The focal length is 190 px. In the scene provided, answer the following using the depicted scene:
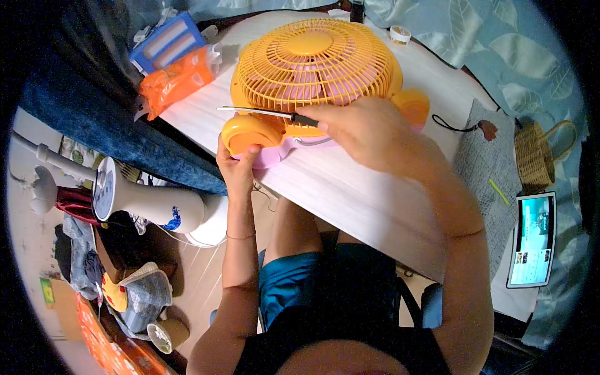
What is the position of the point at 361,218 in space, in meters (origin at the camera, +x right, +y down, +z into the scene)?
(0.098, 0.055, 0.303)

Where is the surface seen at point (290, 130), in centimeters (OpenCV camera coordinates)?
(-1.6, -8.0, 27.3)

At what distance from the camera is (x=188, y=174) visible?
2.421 feet

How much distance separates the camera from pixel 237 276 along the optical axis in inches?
13.31

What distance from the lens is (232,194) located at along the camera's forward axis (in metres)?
0.307

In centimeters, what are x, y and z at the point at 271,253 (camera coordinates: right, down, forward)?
(-9.3, 21.1, 55.9)

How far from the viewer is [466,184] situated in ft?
0.927

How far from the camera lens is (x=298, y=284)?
1.567ft

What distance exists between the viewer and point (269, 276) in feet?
1.711

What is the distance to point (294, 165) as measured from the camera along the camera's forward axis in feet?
1.125

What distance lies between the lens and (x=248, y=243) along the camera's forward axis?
0.339 m

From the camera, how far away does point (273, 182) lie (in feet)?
1.099

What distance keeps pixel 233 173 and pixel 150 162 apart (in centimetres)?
52.6
